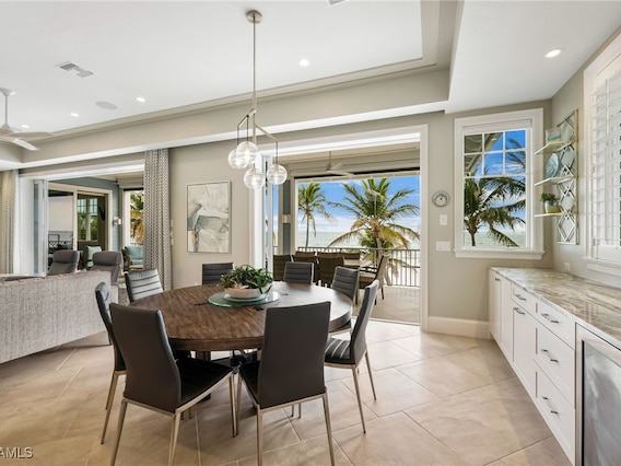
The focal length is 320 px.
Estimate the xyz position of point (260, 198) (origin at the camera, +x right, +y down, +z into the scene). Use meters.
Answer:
(-0.80, -0.55, 5.17)

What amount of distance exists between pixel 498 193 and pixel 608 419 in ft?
9.80

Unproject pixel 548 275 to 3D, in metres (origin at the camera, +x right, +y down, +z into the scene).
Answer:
(2.17, 0.38, 2.96)

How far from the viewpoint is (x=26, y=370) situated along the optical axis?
298 cm

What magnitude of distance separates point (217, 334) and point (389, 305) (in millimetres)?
4356

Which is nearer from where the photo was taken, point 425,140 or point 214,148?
point 425,140

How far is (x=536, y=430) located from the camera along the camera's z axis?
2.10 metres

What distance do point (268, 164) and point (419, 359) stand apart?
368 cm

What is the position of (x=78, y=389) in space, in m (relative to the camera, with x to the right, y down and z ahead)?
(-1.87, 1.27, 2.58)

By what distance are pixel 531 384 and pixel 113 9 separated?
13.9 ft

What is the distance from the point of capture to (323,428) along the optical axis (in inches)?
83.1

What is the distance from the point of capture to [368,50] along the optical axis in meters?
3.24

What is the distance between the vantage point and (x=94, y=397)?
2466mm

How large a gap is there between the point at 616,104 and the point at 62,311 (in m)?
4.91

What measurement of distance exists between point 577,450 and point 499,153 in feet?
10.3

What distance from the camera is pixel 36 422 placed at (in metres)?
2.14

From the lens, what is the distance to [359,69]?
11.9 ft

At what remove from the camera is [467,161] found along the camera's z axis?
154 inches

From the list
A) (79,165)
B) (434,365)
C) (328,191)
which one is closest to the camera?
(434,365)

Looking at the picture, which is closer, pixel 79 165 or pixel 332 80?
pixel 332 80

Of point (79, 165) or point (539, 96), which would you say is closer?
point (539, 96)

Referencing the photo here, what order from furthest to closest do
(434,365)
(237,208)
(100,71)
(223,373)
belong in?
(237,208) → (100,71) → (434,365) → (223,373)

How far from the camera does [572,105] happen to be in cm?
296
